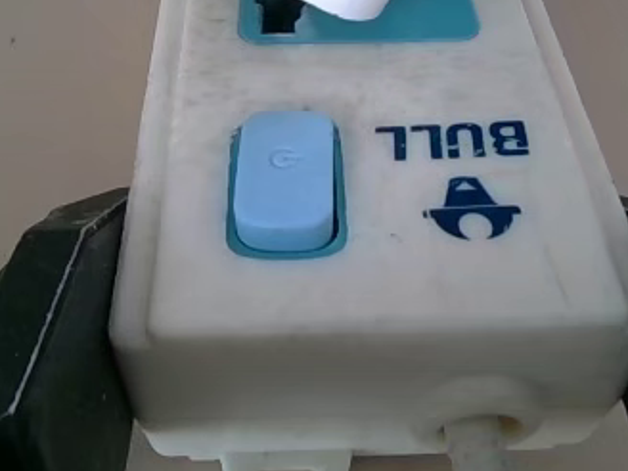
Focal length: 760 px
If this photo were turned upside down, which would then appear lower in it: the switch or the power strip? The switch.
From the camera's viewpoint, on which side of the power strip is the switch located: right or left? Left.
If the switch and the power strip were both pushed rightward across the camera's view, which of the power strip or the switch would be in the lead? The power strip.
Suppose the wrist-camera picture is spun 180 degrees. Of the power strip or the switch, which ends up closer to the image's top? The power strip.
